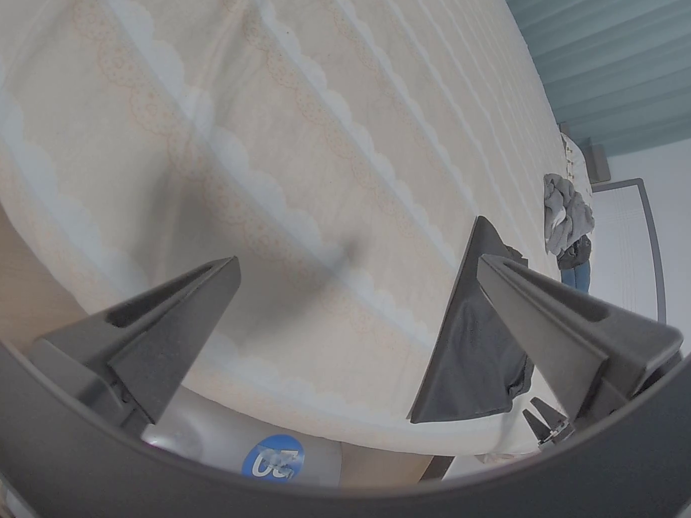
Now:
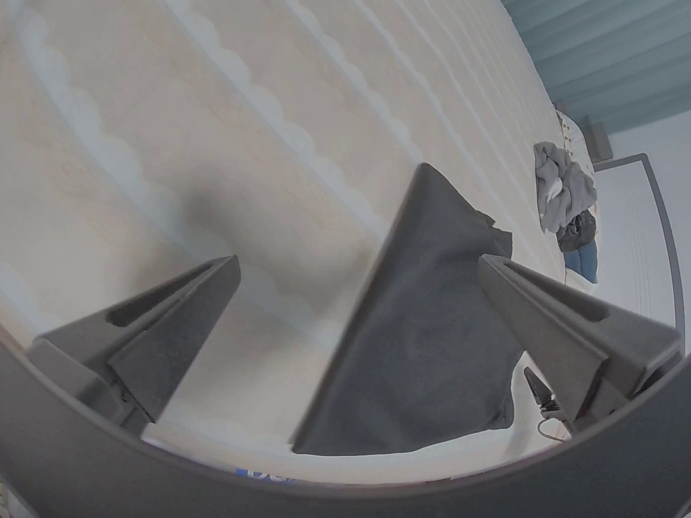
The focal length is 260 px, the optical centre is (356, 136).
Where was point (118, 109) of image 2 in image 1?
[326, 219]
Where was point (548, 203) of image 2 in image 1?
[552, 229]
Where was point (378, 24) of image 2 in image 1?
[451, 102]
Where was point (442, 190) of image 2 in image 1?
[489, 234]
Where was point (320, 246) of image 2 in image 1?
[431, 285]
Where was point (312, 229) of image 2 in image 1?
[428, 275]
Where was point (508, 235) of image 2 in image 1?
[523, 259]
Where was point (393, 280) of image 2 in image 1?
[467, 302]
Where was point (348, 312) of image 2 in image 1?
[442, 325]
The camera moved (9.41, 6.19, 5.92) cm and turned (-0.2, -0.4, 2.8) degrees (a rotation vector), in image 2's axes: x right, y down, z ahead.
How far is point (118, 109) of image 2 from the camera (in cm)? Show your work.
Same point in image 1: (326, 219)
Lens distortion: too large to triangulate
Depth ≈ 9.3 cm
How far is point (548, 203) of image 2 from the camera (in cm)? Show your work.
Same point in image 1: (552, 229)
Lens distortion: too large to triangulate
Depth ≈ 46.7 cm
